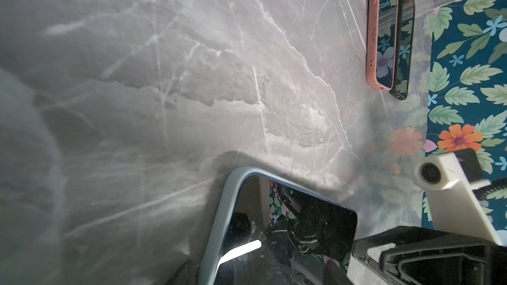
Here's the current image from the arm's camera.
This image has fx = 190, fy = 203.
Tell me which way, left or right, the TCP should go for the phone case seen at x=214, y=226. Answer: left
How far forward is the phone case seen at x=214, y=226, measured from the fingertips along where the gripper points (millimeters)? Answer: ~16 mm
